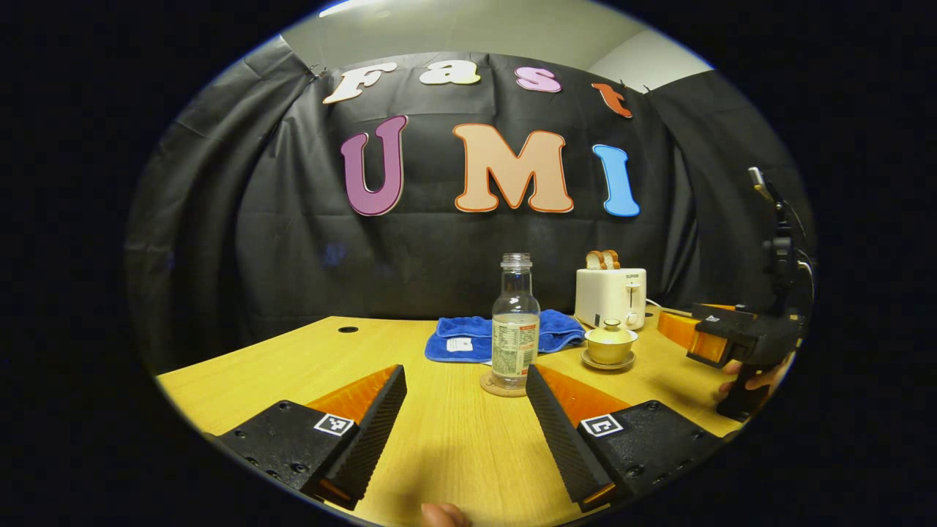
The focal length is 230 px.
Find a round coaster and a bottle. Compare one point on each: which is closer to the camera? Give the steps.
Round coaster: at (486, 381), depth: about 29.2 cm
Bottle: at (515, 312), depth: about 26.2 cm
Depths: 26.2 < 29.2
Closer: bottle
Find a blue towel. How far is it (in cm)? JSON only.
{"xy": [460, 341], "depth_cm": 45.2}
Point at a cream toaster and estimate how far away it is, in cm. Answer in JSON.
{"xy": [610, 288], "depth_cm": 42.5}
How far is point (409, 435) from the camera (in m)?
0.170
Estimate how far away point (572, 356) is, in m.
0.359
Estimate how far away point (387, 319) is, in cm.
65.1
